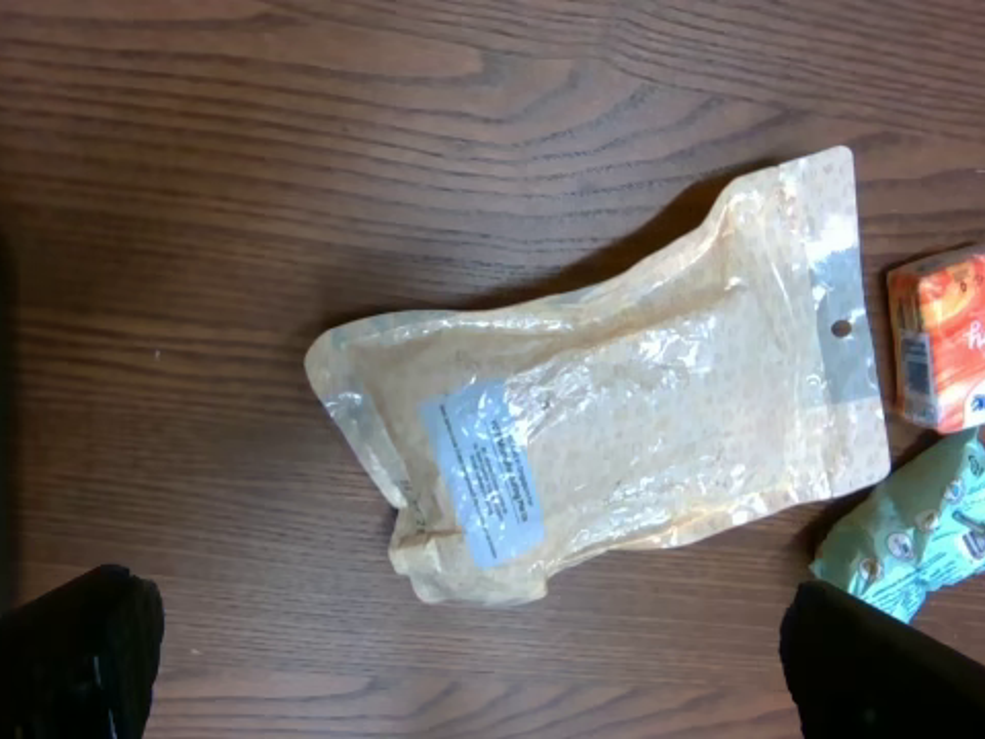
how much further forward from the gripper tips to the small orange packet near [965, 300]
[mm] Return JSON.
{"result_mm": 195}
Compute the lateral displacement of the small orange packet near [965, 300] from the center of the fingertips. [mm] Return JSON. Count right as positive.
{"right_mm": 213}
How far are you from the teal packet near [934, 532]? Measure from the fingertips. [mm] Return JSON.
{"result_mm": 297}
